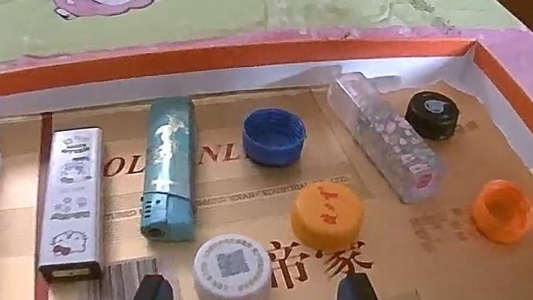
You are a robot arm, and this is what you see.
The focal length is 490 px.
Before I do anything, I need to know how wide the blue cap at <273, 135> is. around 31 millimetres
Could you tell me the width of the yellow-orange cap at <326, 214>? around 29 millimetres
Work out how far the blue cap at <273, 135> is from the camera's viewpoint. around 236 millimetres
